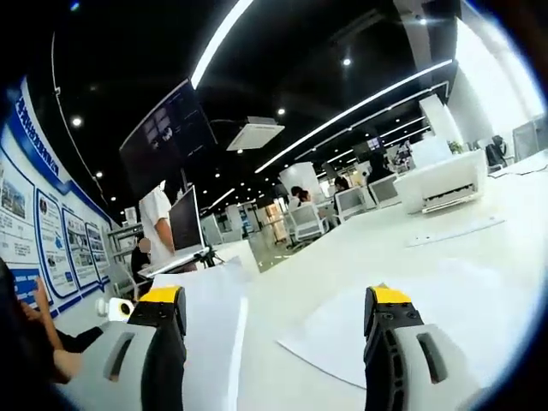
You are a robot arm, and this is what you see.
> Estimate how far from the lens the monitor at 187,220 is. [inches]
26.7 inches
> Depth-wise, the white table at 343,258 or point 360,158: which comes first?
the white table at 343,258
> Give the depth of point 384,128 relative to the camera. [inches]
190.7 inches
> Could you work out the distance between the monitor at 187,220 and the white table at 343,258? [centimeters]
59.8 centimeters
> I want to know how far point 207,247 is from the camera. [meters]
0.623 meters
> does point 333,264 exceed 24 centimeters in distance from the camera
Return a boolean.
true
